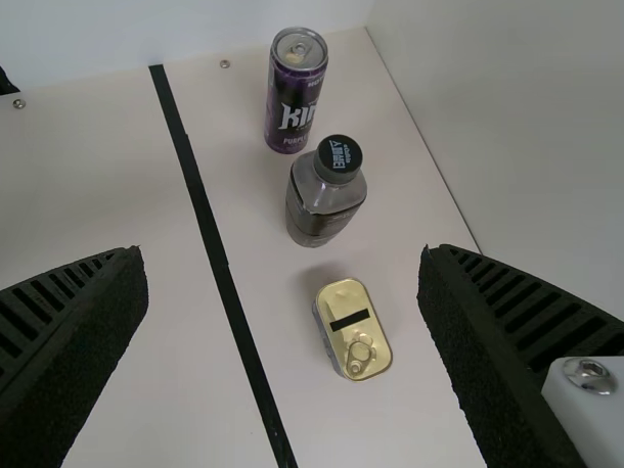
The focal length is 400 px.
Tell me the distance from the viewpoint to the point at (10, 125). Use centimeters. Around 47.3cm
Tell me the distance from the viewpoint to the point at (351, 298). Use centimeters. Around 41.8cm
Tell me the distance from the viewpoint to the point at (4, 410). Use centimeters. Around 6.0cm
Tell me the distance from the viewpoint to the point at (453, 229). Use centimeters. Around 51.7cm
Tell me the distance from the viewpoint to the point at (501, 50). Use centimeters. Around 39.2cm
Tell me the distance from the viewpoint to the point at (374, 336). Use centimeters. Around 40.9cm
